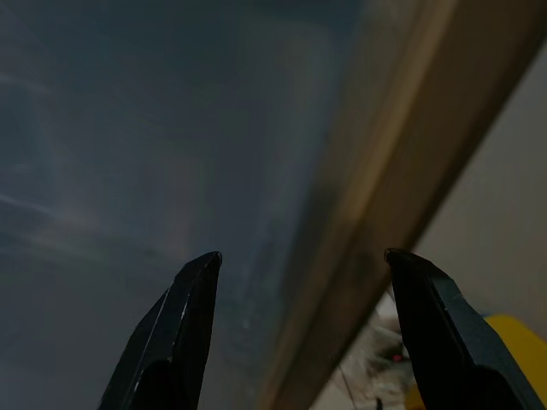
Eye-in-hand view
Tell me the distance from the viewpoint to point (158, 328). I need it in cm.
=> 7.4 centimetres
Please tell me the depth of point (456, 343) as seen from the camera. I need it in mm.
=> 70 millimetres
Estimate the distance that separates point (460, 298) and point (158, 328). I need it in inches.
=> 2.7 inches
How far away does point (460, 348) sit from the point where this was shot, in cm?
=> 6.9 centimetres
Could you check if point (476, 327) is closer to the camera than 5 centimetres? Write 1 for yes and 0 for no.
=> 0
